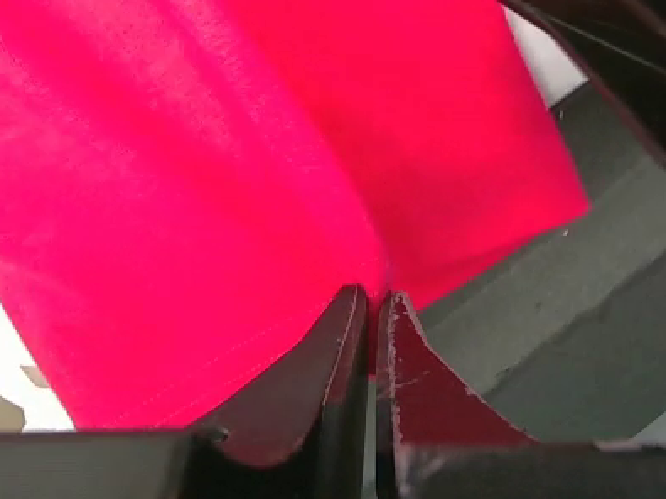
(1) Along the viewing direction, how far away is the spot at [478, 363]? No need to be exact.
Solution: ~22cm
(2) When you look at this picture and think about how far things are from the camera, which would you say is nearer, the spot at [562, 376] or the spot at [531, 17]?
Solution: The spot at [531, 17]
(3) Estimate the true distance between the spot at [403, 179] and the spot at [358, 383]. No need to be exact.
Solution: ~12cm
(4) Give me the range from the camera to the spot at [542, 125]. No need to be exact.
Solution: ~20cm
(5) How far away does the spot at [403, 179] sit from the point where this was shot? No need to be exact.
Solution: ~20cm
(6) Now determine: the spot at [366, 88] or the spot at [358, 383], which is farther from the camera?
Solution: The spot at [366, 88]
